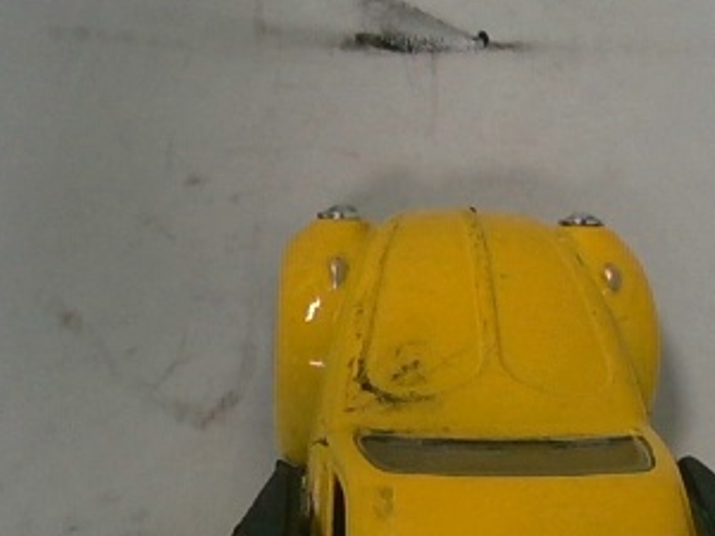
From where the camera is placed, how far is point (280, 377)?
0.111 m

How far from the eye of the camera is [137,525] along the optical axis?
117 millimetres

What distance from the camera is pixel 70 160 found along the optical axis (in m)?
0.137

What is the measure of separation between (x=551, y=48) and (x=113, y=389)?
0.288ft

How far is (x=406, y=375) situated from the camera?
0.321ft

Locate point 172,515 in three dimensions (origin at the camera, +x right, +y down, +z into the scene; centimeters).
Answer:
(-2.3, 3.1, 11.8)

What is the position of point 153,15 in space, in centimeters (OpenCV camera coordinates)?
(-3.2, -3.9, 14.9)

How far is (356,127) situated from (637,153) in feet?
0.146

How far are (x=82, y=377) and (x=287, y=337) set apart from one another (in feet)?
0.106

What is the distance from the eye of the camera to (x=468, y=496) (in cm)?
8.4

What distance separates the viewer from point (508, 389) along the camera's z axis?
9.7 centimetres

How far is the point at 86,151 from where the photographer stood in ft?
0.454

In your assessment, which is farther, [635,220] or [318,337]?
[635,220]

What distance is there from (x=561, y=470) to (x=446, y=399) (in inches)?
0.57

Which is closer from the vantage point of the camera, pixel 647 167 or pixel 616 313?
pixel 616 313

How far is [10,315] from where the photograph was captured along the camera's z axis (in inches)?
4.99

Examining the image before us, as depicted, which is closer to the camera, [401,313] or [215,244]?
[401,313]

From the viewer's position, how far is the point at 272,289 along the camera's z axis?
133 millimetres

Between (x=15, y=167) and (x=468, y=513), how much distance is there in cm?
8.7

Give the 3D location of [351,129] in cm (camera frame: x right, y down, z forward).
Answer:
(-0.1, -2.1, 14.5)

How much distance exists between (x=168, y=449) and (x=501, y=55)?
0.081 meters
